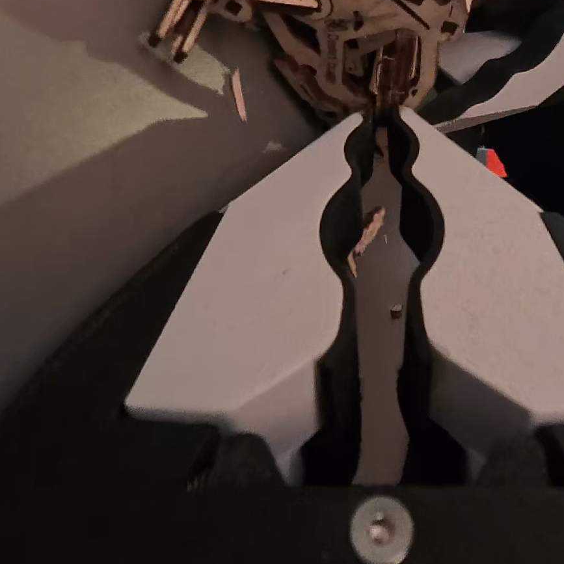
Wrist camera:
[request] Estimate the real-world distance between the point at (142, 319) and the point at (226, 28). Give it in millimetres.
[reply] I get 74 mm.
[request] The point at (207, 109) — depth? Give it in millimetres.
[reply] 116 mm.
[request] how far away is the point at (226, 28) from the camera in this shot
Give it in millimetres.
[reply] The camera is 119 mm from the point at (226, 28).
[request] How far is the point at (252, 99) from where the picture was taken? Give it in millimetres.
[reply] Somewhere near 129 mm.
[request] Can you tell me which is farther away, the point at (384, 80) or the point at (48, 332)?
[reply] the point at (384, 80)
